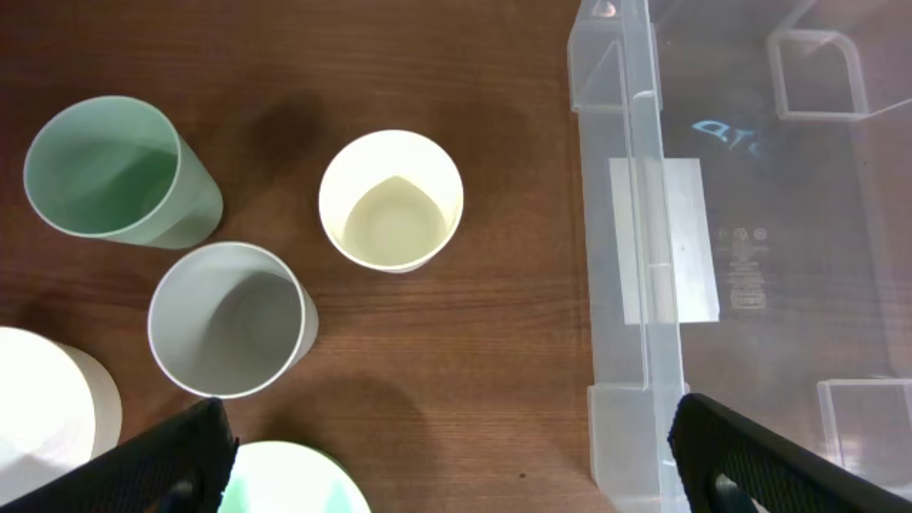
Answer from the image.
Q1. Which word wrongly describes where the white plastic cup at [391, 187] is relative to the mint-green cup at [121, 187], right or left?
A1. left

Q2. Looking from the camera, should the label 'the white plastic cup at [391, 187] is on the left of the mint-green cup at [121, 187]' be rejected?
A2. yes

